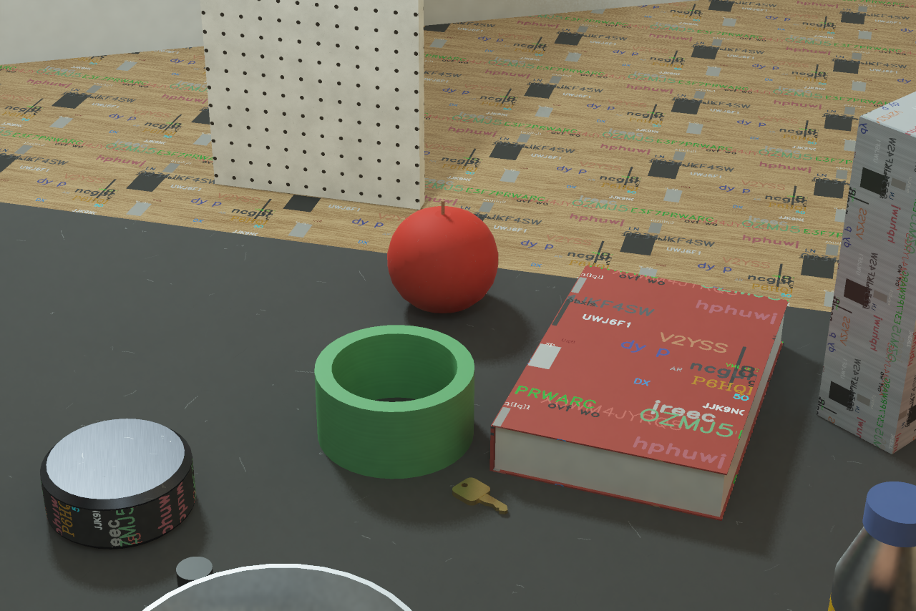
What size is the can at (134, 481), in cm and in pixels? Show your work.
Physical size ≈ 8.3 cm
Endpoints: (43, 494), (193, 473)
Size in pixels = √((193 − 43)² + (494 − 473)²) = 151 px
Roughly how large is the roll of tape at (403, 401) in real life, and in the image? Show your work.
Physical size ≈ 9.4 cm
Endpoints: (316, 401), (474, 401)
Size in pixels = 474 − 316 = 158 px
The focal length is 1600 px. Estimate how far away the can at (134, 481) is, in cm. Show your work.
Depth = focal length × physical size / size in pixels = 1600 × 8.3 / 151 = 87.9 cm
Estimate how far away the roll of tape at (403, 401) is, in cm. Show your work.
Depth = focal length × physical size / size in pixels = 1600 × 9.4 / 158 = 95.2 cm
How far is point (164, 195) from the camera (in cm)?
325.8
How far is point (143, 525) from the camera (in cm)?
88.5
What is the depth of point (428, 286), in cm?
107.5
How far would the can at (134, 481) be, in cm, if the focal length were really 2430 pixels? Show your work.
Depth = focal length × physical size / size in pixels = 2430 × 8.3 / 151 = 133.6 cm
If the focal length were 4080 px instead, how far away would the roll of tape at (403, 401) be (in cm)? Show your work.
Depth = focal length × physical size / size in pixels = 4080 × 9.4 / 158 = 242.7 cm
